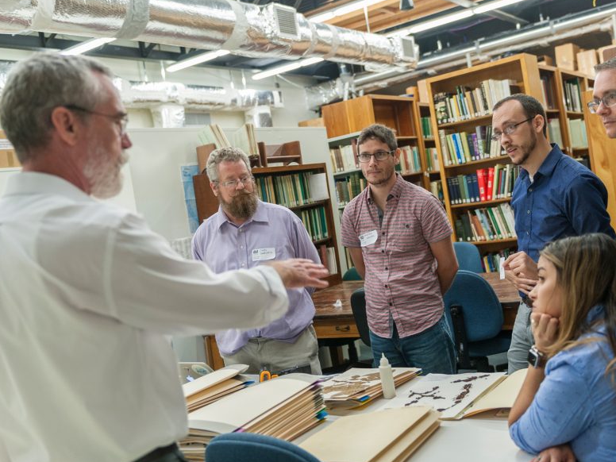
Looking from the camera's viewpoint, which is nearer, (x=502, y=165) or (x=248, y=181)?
(x=248, y=181)

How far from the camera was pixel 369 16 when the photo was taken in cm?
955

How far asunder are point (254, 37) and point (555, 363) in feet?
18.8

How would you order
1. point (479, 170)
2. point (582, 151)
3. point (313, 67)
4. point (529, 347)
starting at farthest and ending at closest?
1. point (313, 67)
2. point (582, 151)
3. point (479, 170)
4. point (529, 347)

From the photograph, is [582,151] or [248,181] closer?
[248,181]

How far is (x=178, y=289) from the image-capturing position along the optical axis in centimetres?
112

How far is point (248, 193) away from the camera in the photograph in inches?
122

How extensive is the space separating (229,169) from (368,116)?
459cm

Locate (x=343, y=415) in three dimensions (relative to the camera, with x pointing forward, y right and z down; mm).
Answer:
(2013, 116, 601)

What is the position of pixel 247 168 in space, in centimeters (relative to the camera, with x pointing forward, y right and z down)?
(319, -31, -32)

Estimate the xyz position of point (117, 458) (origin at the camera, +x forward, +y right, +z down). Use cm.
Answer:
(113, -34, 41)

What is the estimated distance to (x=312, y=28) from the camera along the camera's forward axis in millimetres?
7277

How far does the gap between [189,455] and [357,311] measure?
1932 millimetres

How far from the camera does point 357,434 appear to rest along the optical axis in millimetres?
1677

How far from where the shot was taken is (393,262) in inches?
113

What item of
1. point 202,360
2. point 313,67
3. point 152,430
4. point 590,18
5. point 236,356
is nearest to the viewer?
point 152,430

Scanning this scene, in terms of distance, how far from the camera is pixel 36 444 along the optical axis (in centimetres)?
116

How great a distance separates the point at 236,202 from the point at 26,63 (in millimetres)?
1941

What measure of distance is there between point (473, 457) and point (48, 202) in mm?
1167

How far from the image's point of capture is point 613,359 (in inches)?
54.7

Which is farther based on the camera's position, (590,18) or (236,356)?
(590,18)

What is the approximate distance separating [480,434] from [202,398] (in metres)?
0.92

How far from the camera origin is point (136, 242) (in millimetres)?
1100
